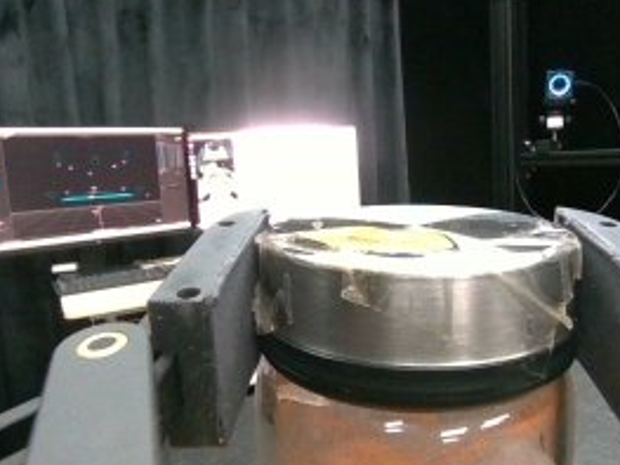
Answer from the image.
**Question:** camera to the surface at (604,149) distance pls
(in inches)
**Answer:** 48.3 inches

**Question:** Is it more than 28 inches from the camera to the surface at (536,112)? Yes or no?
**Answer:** yes

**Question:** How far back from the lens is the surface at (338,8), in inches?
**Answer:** 87.6 inches

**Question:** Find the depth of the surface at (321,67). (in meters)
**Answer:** 2.209 meters

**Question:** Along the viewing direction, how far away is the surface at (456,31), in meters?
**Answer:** 1.470 meters

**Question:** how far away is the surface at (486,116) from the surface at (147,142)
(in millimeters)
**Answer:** 1063 millimeters

